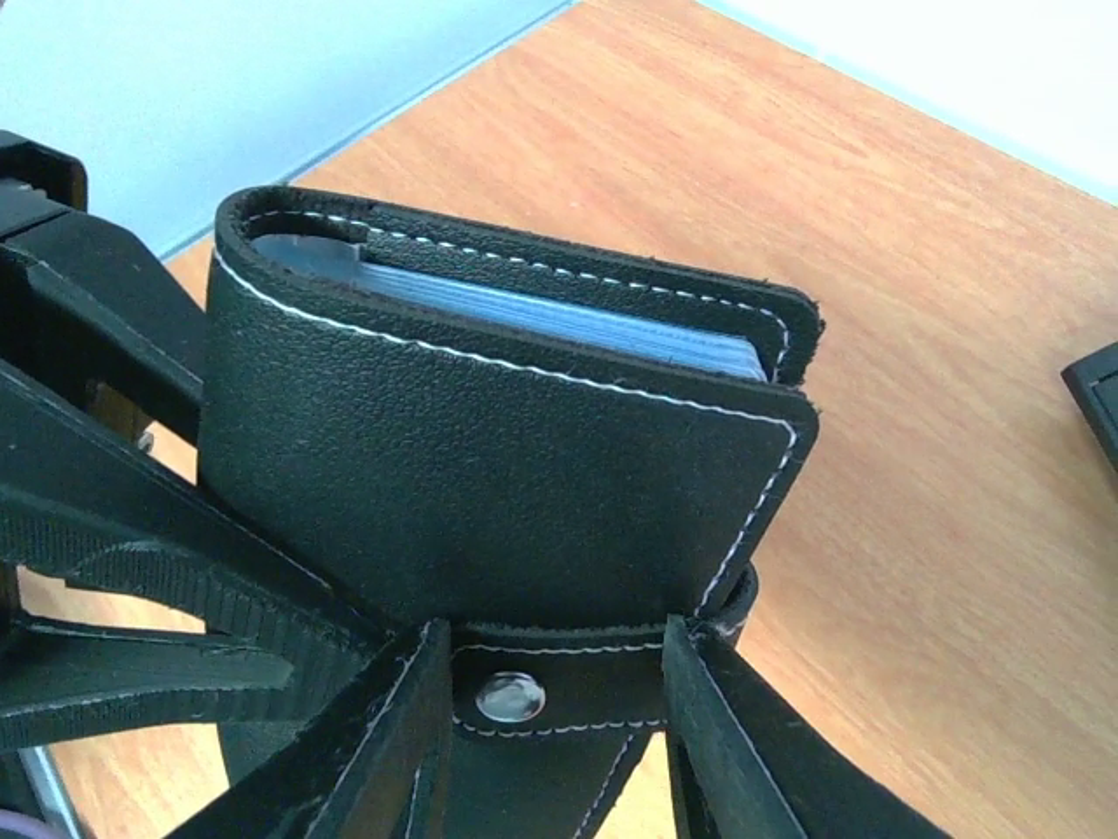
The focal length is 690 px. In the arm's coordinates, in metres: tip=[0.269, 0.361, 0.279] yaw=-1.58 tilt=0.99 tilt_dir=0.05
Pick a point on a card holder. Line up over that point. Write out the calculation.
Card holder: pixel (467, 464)
Where the gripper would land: (558, 658)
Gap right in the image ≈ -0.007 m
Gap up in the image ≈ 0.016 m
Image right, in the arm's axes = (cos(yaw), sin(yaw)) = (cos(-1.58), sin(-1.58)) = (-0.009, -1.000)
Image up, in the arm's axes = (-sin(yaw), cos(yaw)) = (1.000, -0.009)
Move = gap right · image right + gap up · image up = -0.007 · (-0.009, -1.000) + 0.016 · (1.000, -0.009) = (0.016, 0.007) m
New position = tip + move = (0.269, 0.361) + (0.016, 0.007) = (0.285, 0.368) m
Distance to move = √(0.016² + 0.007²) = 0.017 m
Lined up before the move (within 0.02 m)? 0.017 < 0.02, so yes
